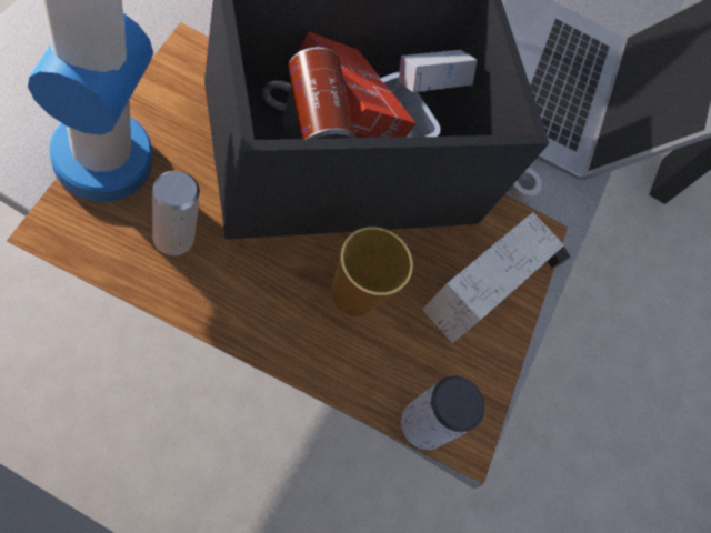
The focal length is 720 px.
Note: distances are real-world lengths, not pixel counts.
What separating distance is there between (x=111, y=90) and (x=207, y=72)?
0.279 meters

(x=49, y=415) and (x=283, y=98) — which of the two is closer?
(x=283, y=98)

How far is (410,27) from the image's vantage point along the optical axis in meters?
1.023

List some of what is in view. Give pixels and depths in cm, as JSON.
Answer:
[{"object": "can", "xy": [320, 94], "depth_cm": 85.4}, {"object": "cup", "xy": [370, 270], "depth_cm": 98.3}]

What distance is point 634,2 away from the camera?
4.579 ft

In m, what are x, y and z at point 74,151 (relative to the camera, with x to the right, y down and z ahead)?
(-0.353, -0.145, 0.909)

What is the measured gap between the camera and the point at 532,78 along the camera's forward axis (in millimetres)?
1228

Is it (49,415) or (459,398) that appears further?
(49,415)

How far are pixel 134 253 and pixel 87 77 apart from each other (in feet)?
0.850

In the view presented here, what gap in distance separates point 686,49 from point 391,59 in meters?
0.483

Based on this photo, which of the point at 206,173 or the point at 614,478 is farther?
the point at 614,478

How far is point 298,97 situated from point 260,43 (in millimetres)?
175

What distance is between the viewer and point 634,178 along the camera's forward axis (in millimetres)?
2383

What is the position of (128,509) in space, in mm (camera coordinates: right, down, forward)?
(-503, 538, 1601)

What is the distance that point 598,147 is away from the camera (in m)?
1.181

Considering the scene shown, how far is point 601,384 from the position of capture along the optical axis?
2.033m

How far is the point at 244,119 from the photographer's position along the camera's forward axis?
798mm

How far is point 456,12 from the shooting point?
1.013 metres
